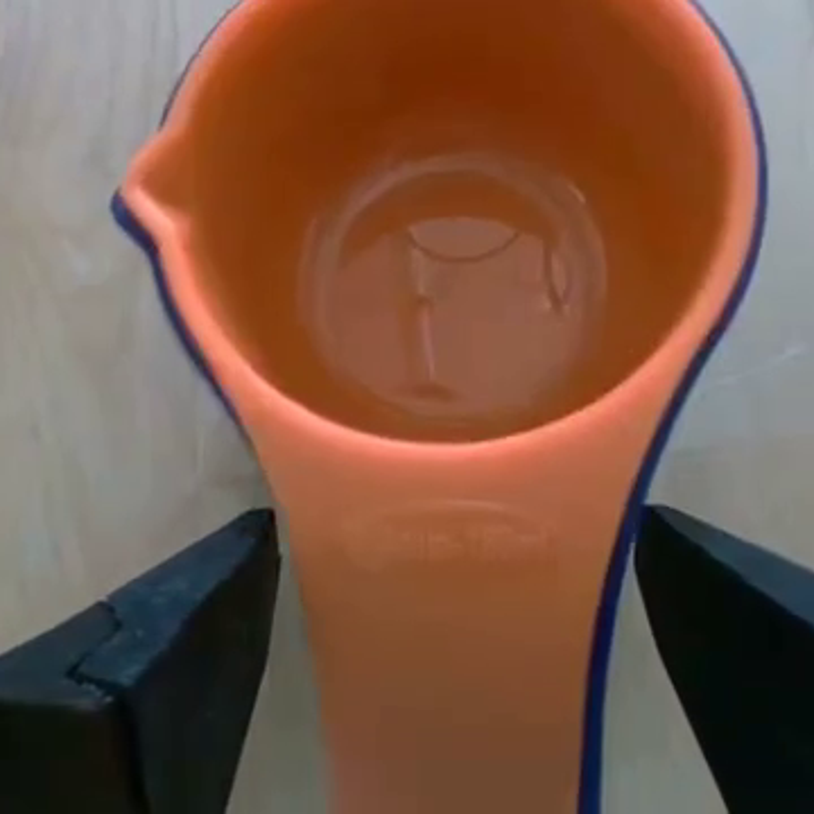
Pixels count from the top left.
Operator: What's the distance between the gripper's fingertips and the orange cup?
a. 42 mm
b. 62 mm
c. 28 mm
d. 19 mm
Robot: b.
